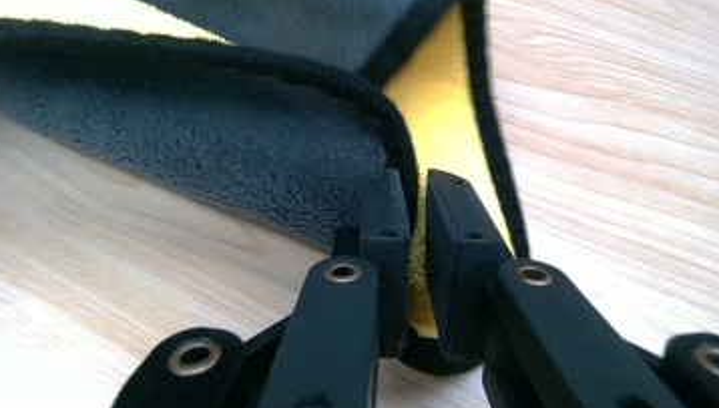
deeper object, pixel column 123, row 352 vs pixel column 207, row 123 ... pixel column 207, row 123
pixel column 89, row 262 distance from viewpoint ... 133 millimetres
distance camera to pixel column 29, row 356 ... 119 millimetres
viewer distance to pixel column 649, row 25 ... 216 millimetres
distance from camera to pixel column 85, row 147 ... 149 millimetres
